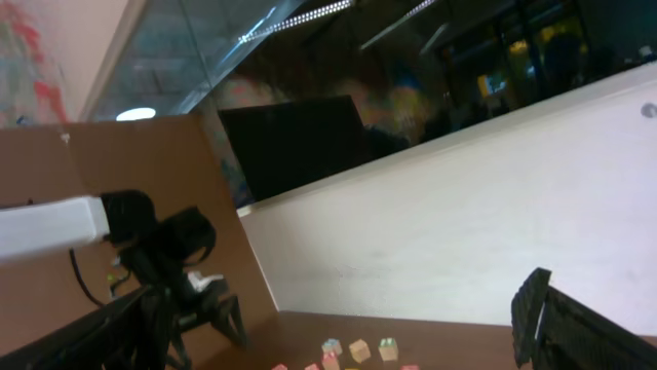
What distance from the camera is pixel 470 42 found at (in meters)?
2.685

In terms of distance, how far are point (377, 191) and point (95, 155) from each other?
2.575 ft

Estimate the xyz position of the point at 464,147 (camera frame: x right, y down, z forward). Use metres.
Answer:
(0.256, -0.067, 0.612)

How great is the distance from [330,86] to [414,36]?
0.912 m

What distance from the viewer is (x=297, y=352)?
832 mm

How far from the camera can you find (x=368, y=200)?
31.14 inches

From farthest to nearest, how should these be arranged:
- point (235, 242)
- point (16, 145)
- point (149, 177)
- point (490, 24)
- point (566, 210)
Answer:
point (490, 24) → point (235, 242) → point (149, 177) → point (16, 145) → point (566, 210)

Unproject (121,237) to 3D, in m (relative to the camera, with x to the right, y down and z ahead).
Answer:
(-0.263, 0.070, 0.426)

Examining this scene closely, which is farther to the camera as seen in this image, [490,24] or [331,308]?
[490,24]

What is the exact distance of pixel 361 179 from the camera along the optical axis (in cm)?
78.6

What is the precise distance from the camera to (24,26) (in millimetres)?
1537

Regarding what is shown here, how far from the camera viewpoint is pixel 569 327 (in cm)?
6.9

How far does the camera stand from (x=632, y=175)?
467mm

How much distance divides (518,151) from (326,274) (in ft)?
1.975

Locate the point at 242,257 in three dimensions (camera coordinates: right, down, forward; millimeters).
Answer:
(-284, 253, 1144)

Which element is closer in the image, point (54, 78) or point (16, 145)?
point (16, 145)

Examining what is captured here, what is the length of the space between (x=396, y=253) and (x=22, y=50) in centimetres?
200.7

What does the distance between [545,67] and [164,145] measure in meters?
2.667

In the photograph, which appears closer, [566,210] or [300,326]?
[566,210]

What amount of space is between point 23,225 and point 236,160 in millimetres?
1216

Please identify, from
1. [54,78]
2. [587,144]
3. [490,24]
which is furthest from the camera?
[490,24]

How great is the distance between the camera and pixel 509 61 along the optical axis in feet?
8.431

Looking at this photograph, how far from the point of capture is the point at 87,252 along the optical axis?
2.718 ft
